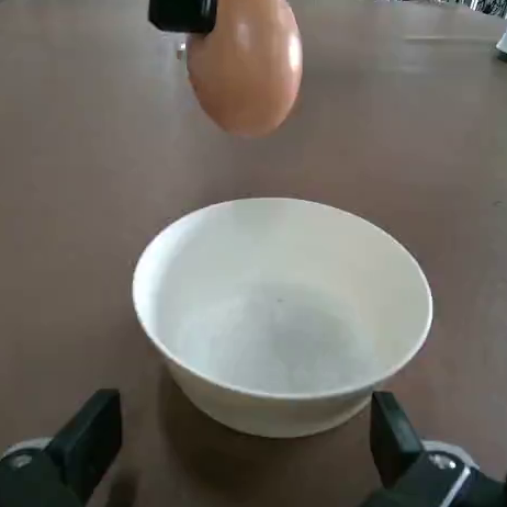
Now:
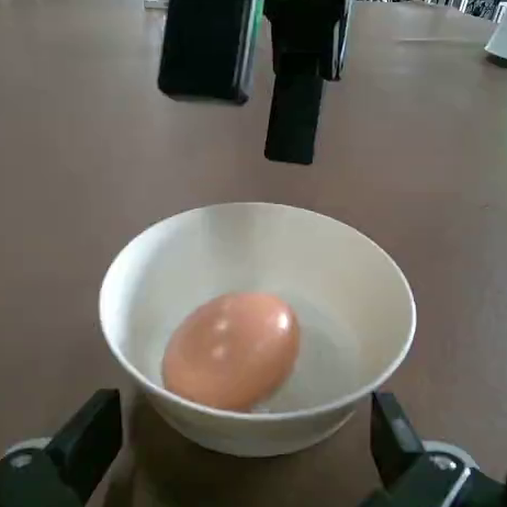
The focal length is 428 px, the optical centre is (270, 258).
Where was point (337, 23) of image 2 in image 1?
moved
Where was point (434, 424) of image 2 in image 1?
[448, 410]
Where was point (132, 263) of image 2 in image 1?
[161, 256]
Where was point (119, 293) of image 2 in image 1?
[150, 283]
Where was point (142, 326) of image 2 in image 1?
[170, 315]
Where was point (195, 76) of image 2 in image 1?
moved
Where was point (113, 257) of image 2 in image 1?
[141, 250]
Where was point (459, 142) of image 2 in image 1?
[470, 140]
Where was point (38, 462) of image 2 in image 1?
on the gripper
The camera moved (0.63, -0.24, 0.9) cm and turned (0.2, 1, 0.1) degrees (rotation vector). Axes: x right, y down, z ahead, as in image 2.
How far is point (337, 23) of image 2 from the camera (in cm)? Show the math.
Same point in image 1: it moved, so can't triangulate
Depth by eye ≈ 19.1 cm
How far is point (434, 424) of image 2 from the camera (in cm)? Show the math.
Same point in image 1: (448, 410)
Lens distortion: small
Without the rotation = (448, 410) rotated by (-0.2, -1, -0.1) degrees = (440, 410)
Disparity in y = 410 - 424 = -14 px
Pixels from centre = 410 - 258 = 152 px
Depth = (focal length · move down - pixels from centre · move ahead) / disparity = (428 · (-0.24) - 152 · 0.9) / (-14) = (-102.72 - 136.8) / (-14) = -239.52 / (-14) = 17.1 cm
